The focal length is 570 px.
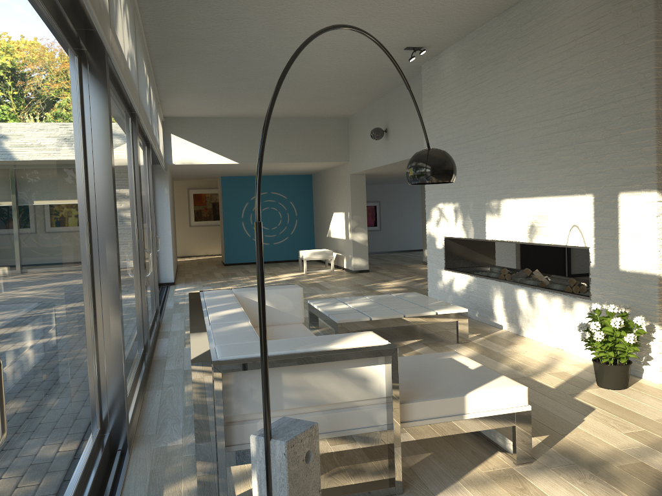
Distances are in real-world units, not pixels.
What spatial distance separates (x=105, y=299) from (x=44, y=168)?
107 centimetres

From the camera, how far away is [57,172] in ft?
7.53

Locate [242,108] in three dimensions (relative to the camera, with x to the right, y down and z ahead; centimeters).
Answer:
(-151, -225, 974)

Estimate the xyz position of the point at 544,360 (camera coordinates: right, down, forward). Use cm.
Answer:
(167, 94, 449)

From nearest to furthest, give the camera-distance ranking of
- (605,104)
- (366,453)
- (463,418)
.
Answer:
(463,418)
(366,453)
(605,104)

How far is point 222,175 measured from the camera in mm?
13618

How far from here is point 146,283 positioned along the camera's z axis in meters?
4.85

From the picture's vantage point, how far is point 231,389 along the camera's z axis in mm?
2357

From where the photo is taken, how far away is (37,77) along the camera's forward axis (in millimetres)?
2049

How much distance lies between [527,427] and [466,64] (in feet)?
14.6

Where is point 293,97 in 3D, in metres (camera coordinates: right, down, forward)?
(-0.58, -2.25, 8.99)

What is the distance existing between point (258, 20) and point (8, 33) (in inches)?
155

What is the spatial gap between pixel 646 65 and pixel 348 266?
8.27 m

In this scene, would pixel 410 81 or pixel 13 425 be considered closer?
pixel 13 425

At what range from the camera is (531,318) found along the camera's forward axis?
5220 millimetres

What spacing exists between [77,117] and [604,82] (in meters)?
3.54

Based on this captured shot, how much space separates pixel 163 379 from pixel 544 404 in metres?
2.72

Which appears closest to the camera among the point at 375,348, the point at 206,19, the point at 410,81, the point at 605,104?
the point at 375,348

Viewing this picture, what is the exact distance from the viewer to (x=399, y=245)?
16.4 meters

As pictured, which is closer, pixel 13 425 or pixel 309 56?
pixel 13 425

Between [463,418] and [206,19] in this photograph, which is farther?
[206,19]

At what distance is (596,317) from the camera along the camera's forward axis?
3.94 m

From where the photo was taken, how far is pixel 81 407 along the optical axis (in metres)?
2.53
